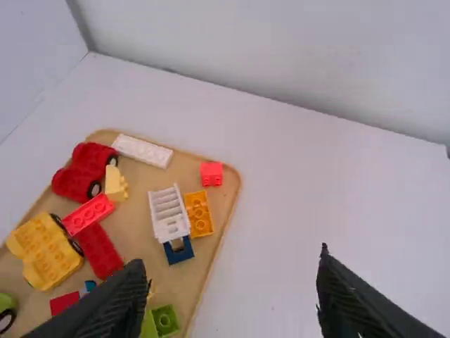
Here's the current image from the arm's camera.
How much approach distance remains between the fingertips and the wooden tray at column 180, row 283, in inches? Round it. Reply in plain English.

Moving straight along its axis, the tool tip reaches the level of the wooden tray at column 180, row 283 after 7in.

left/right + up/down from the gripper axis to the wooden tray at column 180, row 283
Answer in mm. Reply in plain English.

In the gripper's own frame, pointing the fingers straight at the wooden tray at column 180, row 283 calls for a shift of 64mm left and 205mm down.

